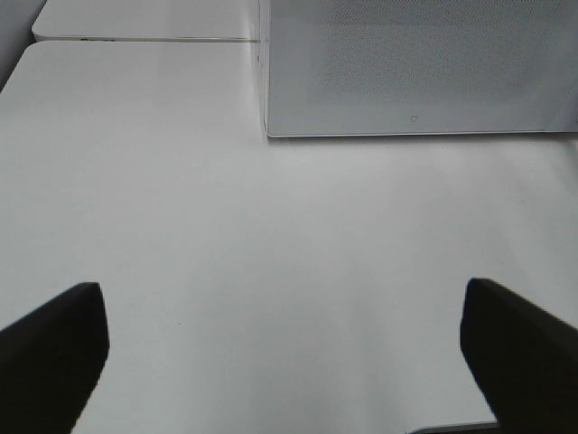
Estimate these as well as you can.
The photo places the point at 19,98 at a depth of 22.1 in.
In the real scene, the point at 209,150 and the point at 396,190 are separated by 8.3 in, point to point.
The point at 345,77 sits 17.8 in from the camera.
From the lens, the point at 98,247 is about 16.5 in away.
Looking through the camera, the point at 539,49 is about 17.5 in away.
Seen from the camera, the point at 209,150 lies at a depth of 20.0 in.
